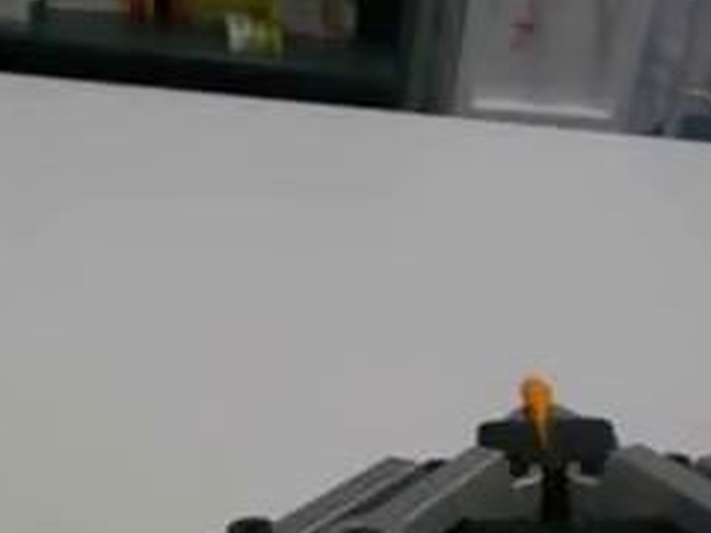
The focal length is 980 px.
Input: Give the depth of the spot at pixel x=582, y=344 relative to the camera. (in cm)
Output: 41.5 cm
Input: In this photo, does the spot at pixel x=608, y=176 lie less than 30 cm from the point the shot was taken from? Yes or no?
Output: No
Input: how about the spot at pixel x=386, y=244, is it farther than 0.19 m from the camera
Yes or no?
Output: Yes
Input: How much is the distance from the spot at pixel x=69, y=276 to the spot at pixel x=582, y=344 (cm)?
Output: 21.8 cm
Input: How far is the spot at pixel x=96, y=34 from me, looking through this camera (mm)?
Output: 1584 mm
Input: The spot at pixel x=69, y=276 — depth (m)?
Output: 0.428 m
